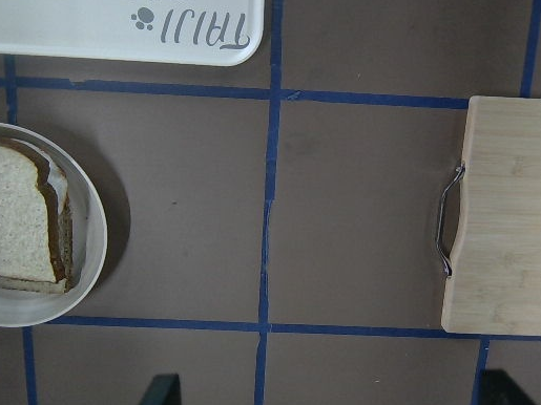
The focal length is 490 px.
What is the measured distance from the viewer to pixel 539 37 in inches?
17.35

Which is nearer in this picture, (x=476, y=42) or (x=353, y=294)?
(x=476, y=42)

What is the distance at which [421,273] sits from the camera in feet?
1.62

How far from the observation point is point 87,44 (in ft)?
1.49

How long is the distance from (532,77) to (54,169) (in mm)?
457

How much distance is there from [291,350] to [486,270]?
218 mm

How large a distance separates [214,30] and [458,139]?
25.2cm

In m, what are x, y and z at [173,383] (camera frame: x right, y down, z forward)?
(-0.028, 0.052, 0.141)

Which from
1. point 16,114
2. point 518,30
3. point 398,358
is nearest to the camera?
point 518,30

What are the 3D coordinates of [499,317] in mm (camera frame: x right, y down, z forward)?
(235, 118, 487)

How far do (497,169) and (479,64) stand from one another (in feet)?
0.33

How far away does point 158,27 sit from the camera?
0.45 metres

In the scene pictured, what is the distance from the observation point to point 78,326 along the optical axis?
1.702 ft

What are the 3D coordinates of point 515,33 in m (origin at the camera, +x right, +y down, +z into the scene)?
(0.227, -0.158, 0.440)

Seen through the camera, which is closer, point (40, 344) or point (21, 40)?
point (21, 40)

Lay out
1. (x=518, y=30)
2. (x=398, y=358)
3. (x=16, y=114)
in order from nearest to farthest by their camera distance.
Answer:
(x=518, y=30) < (x=16, y=114) < (x=398, y=358)

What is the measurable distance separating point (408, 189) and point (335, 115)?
0.10 m

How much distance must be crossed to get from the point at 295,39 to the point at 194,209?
190 mm

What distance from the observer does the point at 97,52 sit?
0.45 metres

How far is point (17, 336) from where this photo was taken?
523 mm

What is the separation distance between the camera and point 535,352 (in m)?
0.51

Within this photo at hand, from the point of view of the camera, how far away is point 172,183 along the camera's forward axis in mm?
481
